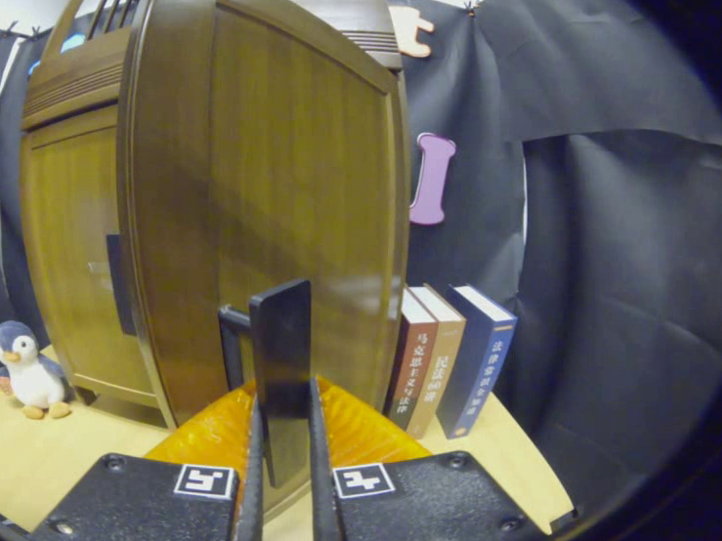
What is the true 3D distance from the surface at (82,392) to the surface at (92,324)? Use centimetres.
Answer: 19.2 cm
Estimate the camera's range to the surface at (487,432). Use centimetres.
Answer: 39.3 cm
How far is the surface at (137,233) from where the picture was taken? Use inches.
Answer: 3.2 in
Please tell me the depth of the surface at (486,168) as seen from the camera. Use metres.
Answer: 0.801 m
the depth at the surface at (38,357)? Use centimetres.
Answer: 20.2 cm
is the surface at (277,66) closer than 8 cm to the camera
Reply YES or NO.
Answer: NO
